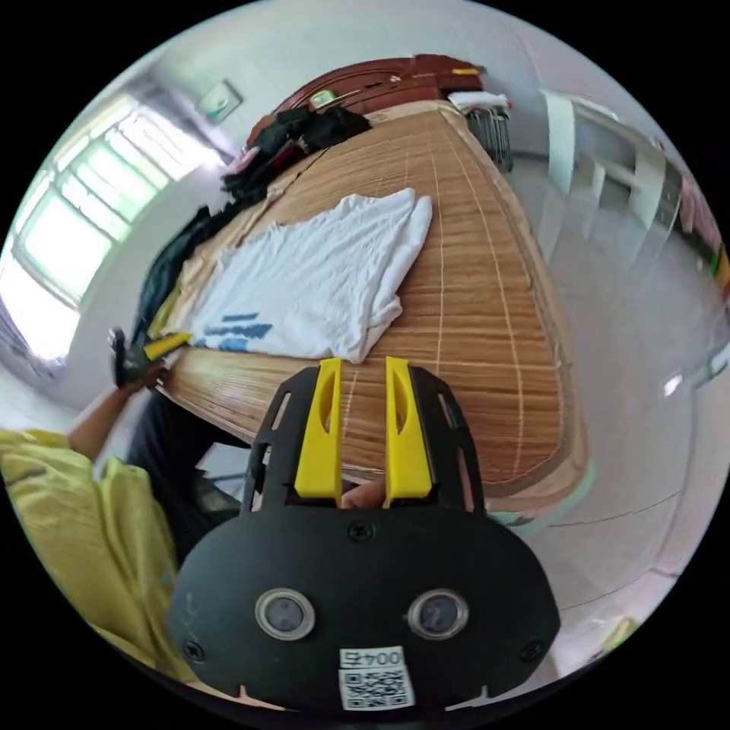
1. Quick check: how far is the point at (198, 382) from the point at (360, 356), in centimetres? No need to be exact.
Straight line: 45 centimetres.
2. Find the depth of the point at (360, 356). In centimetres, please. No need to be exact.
Roughly 30 centimetres.
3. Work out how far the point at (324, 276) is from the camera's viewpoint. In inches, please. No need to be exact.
The camera is 18 inches from the point at (324, 276).
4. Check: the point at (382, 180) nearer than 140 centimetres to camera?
Yes
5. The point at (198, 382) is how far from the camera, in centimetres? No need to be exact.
The camera is 45 centimetres from the point at (198, 382).
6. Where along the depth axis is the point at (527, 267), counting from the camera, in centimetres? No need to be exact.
That's 28 centimetres.
